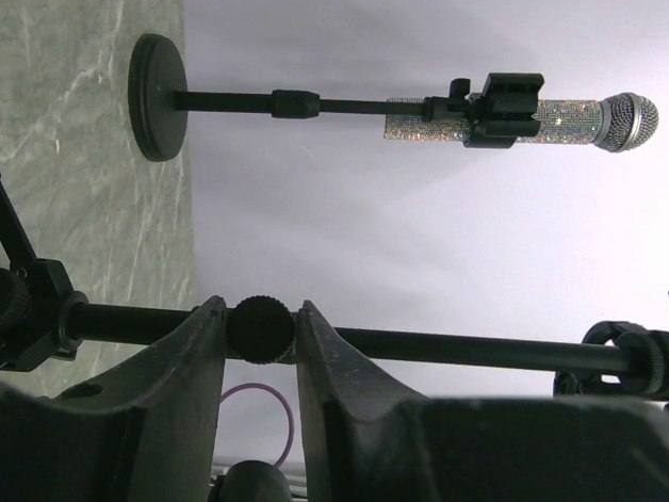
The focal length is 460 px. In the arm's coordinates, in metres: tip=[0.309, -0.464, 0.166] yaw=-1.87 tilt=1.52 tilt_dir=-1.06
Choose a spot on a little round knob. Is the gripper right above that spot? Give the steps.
Little round knob: at (261, 328)
Going straight down, the gripper lands at: (256, 306)
Offset right in the picture ≈ -0.006 m
Offset up in the picture ≈ -0.006 m
Picture right, in the arm's axes = (cos(yaw), sin(yaw)) = (cos(-1.87), sin(-1.87)) = (-0.295, -0.956)
Picture up, in the arm's axes = (-sin(yaw), cos(yaw)) = (0.956, -0.295)
Move = offset right × picture right + offset up × picture up = -0.006 × (-0.295, -0.956) + (-0.006) × (0.956, -0.295) = (-0.004, 0.008) m
New position = tip + move = (0.309, -0.464) + (-0.004, 0.008) = (0.305, -0.456) m
Distance to move = √((-0.004)² + 0.008²) = 0.009 m
Lined up (within 0.02 m)? 0.009 < 0.02, so yes
